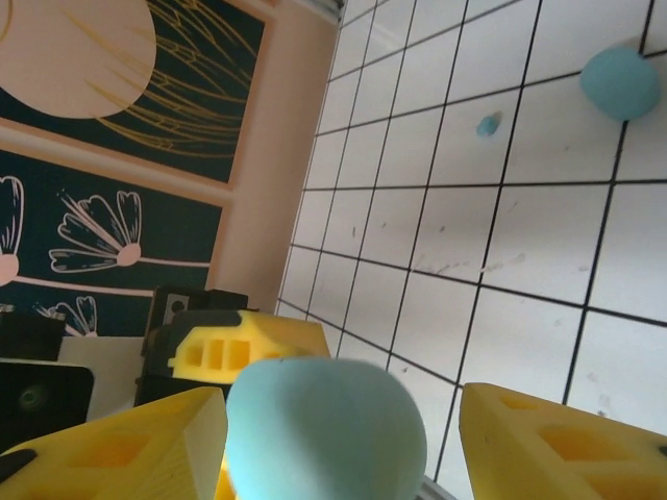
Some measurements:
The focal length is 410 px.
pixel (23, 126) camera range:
585 mm
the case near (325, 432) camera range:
90 mm
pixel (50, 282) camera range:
617 mm
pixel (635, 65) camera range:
298 mm
